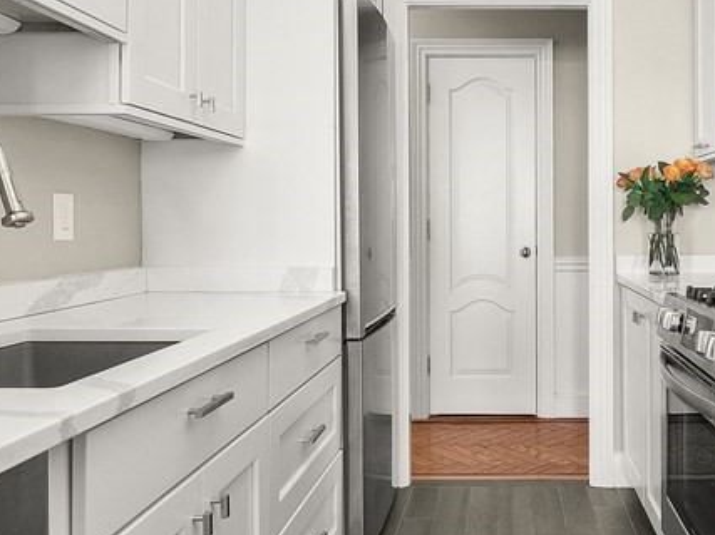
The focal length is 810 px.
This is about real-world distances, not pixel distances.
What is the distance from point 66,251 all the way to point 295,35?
3.09 ft

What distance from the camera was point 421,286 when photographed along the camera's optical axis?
449cm

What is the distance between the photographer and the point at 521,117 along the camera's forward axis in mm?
4361

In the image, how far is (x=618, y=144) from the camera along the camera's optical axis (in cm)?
323

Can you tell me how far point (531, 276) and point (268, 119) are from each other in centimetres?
226

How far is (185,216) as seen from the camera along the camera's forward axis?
269 centimetres

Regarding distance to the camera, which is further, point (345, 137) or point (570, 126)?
point (570, 126)

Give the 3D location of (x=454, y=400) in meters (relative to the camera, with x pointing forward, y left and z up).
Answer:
(4.59, -0.57, -0.75)

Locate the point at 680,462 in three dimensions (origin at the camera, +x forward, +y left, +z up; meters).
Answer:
(1.97, -0.82, -0.50)

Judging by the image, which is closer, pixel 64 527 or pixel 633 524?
pixel 64 527

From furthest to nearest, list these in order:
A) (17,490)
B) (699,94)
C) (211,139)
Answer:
(699,94) → (211,139) → (17,490)

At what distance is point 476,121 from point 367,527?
246 cm

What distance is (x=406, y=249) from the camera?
11.2 ft

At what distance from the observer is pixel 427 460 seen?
12.6 feet

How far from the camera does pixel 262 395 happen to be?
1.83 meters

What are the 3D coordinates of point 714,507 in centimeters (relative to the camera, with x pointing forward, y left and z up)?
(166, -76, -51)

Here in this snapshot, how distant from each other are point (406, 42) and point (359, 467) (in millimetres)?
1786

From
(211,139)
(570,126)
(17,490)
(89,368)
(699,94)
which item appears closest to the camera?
(17,490)

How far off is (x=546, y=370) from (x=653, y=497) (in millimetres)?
1912

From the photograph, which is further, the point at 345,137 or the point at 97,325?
the point at 345,137

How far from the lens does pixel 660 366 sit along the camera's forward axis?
7.18 feet

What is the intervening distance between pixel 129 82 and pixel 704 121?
6.94 ft

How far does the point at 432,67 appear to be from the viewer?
445cm
